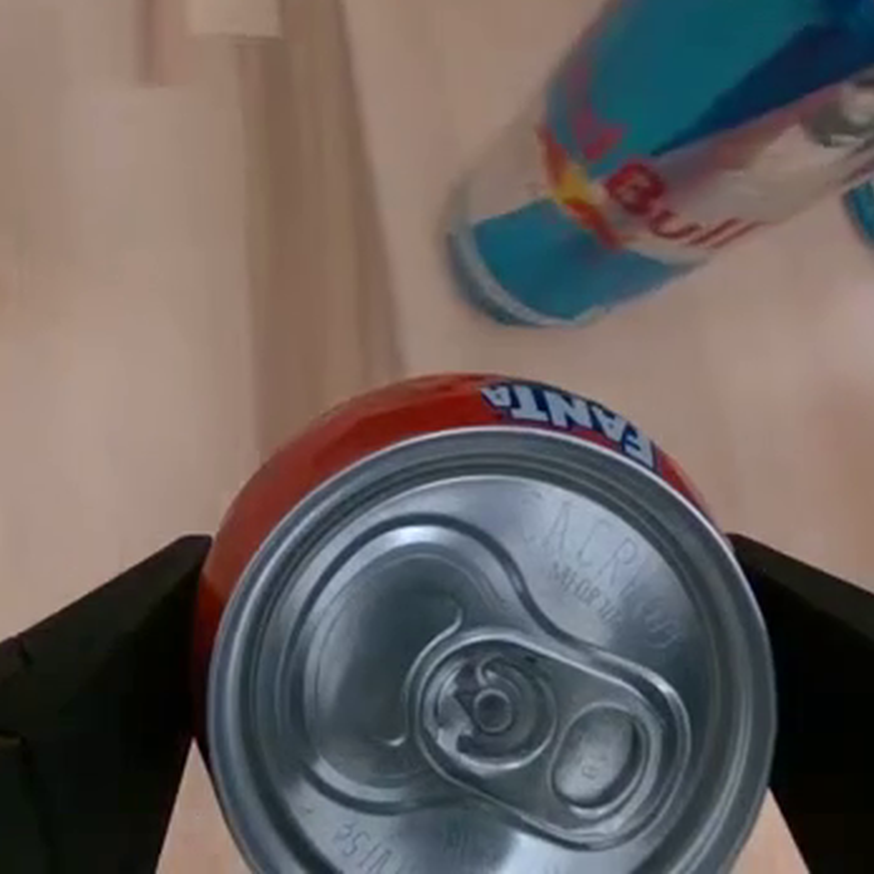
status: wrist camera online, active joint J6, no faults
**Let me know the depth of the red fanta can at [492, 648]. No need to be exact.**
around 8 centimeters

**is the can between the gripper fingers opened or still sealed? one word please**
sealed

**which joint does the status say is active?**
the active joint is J6.

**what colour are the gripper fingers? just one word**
black

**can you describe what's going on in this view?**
a drink can is sitting between two dark gripper fingers, seen from above with its silver lid facing the camera. a blue and silver energy drink can is nearby on a pale, wood-like surface, and a bit of another blue object pokes in at the right edge.

